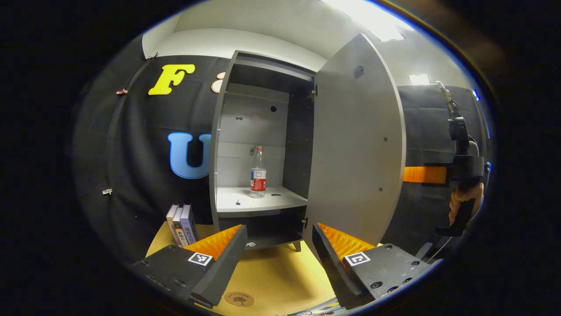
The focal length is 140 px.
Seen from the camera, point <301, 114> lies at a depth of 64.3 centimeters.
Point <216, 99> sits 83.3 centimeters from the camera.
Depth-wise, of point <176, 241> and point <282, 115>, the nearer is point <176, 241>.
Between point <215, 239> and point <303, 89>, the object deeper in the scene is point <303, 89>.
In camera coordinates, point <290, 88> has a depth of 66.8 centimeters.
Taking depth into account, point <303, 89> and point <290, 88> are 9.4 centimeters apart.
